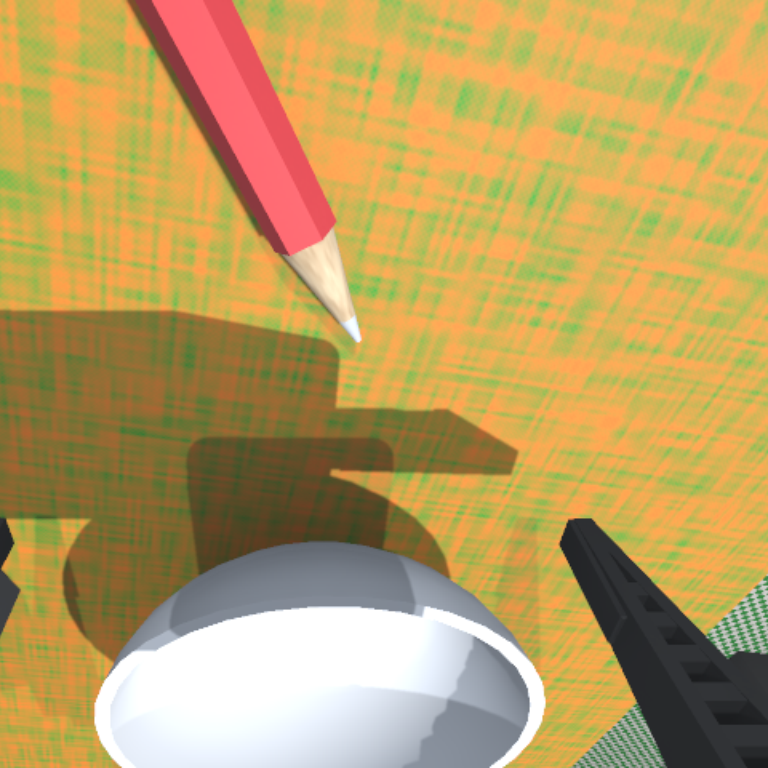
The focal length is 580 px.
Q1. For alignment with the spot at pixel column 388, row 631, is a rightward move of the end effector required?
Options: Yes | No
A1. Yes

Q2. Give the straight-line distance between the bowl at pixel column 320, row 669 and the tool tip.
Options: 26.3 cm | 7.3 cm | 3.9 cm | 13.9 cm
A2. 7.3 cm

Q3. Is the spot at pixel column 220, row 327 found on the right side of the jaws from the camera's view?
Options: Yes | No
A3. No

